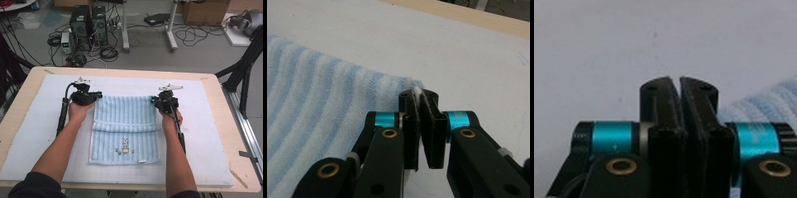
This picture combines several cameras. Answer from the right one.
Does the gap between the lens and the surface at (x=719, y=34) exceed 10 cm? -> yep
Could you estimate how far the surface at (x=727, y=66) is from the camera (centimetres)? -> 21.0 cm
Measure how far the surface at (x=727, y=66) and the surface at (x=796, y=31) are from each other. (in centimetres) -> 6.8 cm
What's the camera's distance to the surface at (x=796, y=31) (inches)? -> 9.7 in
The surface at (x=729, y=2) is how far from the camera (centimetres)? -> 24.6 cm
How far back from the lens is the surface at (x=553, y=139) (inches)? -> 6.1 in
